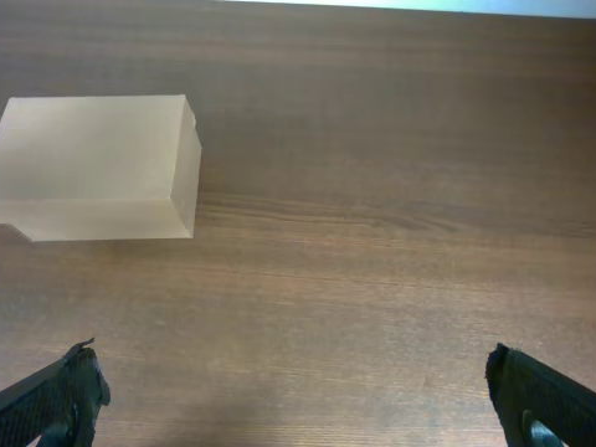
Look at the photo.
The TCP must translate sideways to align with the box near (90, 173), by 21.0 centimetres left.
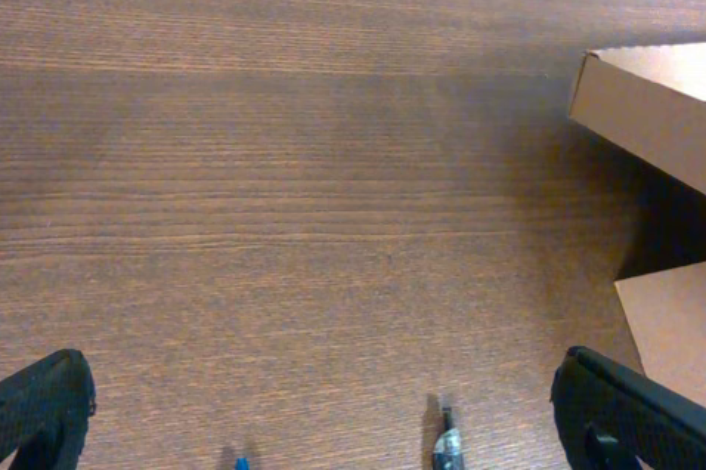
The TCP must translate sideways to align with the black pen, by 5.9 centimetres right.
